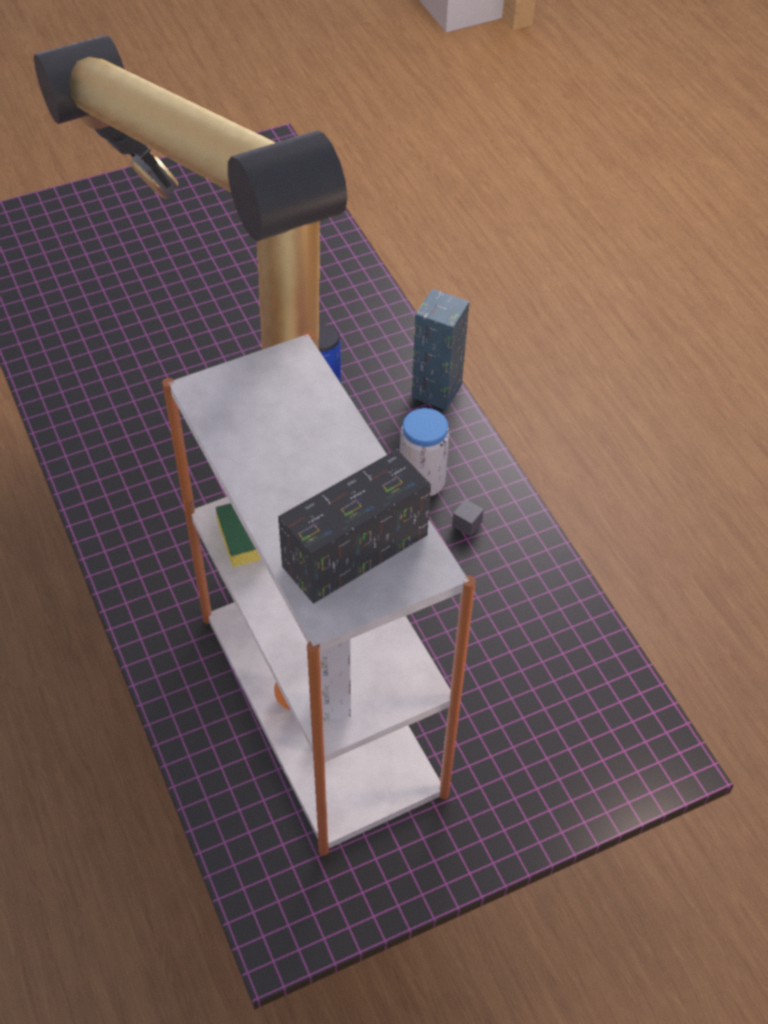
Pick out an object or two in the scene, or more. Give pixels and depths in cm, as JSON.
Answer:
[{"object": "cube", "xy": [467, 517], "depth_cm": 220.8}, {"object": "can", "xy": [153, 178], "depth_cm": 222.1}]

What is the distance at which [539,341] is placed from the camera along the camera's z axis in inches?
133.83

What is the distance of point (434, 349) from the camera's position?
2294 mm

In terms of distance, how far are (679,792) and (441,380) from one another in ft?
2.696

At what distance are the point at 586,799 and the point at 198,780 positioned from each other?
1.865ft

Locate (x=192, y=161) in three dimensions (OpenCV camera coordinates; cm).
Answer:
(-24.7, -45.3, 172.2)

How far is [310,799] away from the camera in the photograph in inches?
75.63

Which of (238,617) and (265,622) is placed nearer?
(265,622)

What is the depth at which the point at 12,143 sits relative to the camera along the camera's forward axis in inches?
151.48

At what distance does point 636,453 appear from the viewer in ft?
10.432

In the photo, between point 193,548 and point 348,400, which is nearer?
point 348,400

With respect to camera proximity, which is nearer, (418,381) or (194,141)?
(194,141)

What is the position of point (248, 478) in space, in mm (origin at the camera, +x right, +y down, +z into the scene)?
(-162, -40, 1590)

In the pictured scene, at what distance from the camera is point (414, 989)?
2.409 meters

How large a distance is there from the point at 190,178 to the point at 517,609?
122.8 centimetres

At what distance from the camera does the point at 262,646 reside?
69.38 inches

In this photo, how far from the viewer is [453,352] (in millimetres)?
2294

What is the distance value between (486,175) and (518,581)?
1.940 m
